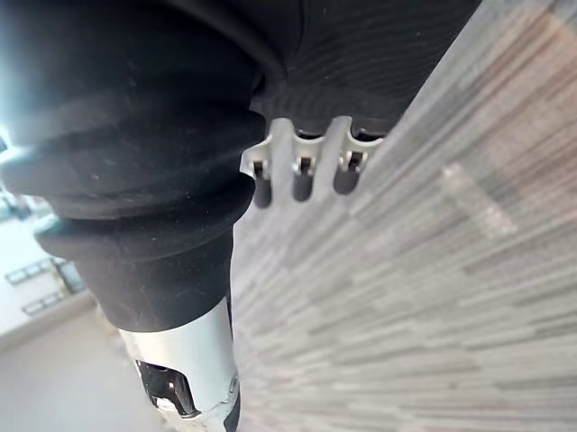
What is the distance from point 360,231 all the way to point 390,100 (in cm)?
65.1

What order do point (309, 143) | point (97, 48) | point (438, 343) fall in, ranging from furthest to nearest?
point (438, 343), point (309, 143), point (97, 48)

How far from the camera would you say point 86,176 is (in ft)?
0.142

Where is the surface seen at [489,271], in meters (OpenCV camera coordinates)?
(0.401, 0.088, 0.524)

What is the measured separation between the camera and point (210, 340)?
0.068 metres

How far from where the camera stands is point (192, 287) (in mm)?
63

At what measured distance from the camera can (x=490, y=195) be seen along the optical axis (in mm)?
469

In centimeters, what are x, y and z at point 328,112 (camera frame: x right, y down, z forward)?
(1.7, -4.0, 9.7)

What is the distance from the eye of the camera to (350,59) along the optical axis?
6.7 centimetres

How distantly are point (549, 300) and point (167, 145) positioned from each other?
0.665 meters

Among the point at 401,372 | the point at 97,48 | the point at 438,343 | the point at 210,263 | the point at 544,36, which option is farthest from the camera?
the point at 401,372

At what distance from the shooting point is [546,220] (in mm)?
426

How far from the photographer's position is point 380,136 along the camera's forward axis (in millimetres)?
115

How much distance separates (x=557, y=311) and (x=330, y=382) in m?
0.975

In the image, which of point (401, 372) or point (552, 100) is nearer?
point (552, 100)

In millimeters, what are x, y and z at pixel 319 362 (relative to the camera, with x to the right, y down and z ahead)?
(168, 612, 1216)

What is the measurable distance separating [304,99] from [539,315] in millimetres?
651

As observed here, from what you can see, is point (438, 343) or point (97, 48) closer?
point (97, 48)

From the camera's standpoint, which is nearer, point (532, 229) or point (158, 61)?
point (158, 61)

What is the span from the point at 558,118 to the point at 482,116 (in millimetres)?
91

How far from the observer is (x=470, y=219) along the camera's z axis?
50.9 cm

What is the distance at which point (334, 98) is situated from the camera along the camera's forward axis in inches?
3.41

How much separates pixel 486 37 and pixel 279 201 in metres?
0.622
